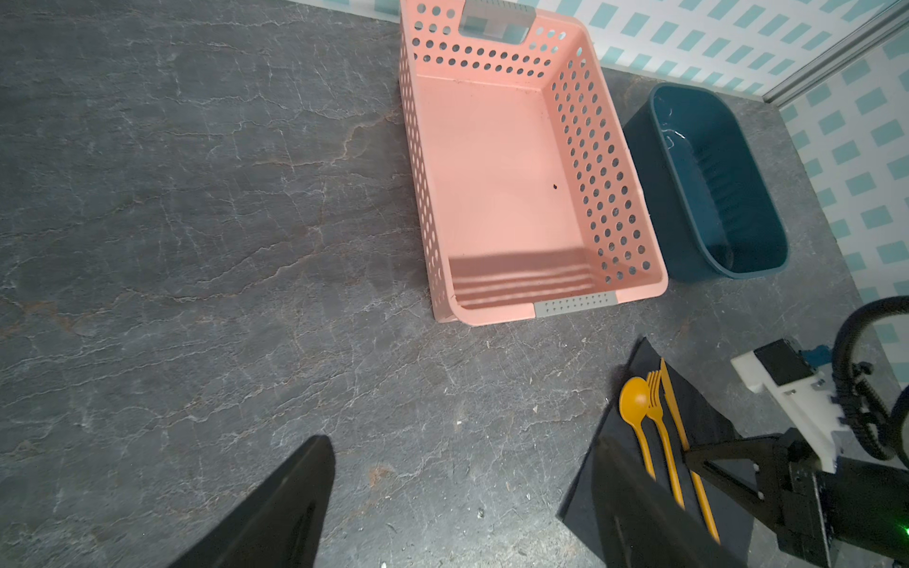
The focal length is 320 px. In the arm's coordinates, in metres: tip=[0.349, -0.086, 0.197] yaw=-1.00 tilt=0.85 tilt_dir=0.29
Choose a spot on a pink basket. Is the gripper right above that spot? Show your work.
Pink basket: at (541, 241)
Going straight down, the gripper lands at: (388, 417)
Error right in the image ≈ 0.156 m
Error up in the image ≈ 0.167 m
Image right, in the arm's axes = (cos(yaw), sin(yaw)) = (cos(-1.00), sin(-1.00)) = (0.540, -0.841)
Image up, in the arm's axes = (-sin(yaw), cos(yaw)) = (0.841, 0.540)
Move = error right × image right + error up × image up = 0.156 × (0.540, -0.841) + 0.167 × (0.841, 0.540) = (0.225, -0.041) m
Goal = tip + move = (0.349, -0.086) + (0.225, -0.041) = (0.574, -0.127) m
Length of the move = √(0.225² + (-0.041)²) = 0.229 m
Lined up (within 0.02 m)? 0.229 ≥ 0.02, so no
